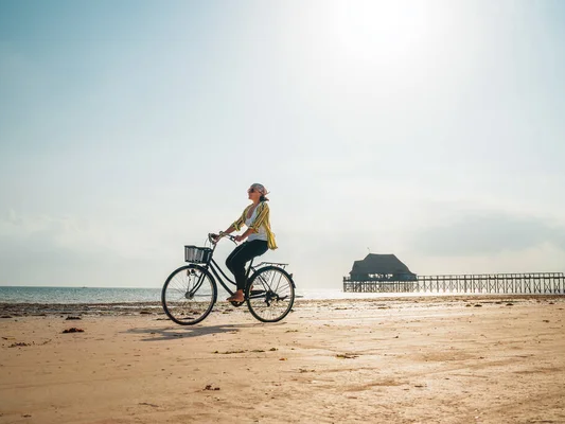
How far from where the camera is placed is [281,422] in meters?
2.36

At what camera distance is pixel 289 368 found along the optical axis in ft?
12.6

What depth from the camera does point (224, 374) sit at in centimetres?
363

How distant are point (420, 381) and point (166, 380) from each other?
1.75 metres

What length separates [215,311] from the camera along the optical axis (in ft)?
39.1

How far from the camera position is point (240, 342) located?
18.3 ft

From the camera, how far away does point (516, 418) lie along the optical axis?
2356 mm

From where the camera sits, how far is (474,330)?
6.47m

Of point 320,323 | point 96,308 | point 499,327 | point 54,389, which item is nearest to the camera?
point 54,389

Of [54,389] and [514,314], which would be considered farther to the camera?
[514,314]

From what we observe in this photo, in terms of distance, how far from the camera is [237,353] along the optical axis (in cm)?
473

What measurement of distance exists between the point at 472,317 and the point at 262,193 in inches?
175

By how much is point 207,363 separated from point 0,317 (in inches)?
359

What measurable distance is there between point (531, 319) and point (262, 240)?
4693 millimetres

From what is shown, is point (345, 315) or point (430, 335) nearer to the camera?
point (430, 335)

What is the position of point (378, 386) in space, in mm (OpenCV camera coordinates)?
(619, 1120, 3112)

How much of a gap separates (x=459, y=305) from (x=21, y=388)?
543 inches

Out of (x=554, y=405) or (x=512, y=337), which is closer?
(x=554, y=405)

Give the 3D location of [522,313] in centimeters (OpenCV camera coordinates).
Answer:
(476, 202, 964)

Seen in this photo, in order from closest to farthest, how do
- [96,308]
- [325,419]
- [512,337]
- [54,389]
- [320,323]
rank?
1. [325,419]
2. [54,389]
3. [512,337]
4. [320,323]
5. [96,308]

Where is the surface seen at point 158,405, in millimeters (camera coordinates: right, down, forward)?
(-694, 1084, 2717)

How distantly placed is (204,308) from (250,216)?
2805 millimetres

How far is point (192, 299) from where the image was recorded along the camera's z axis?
860cm
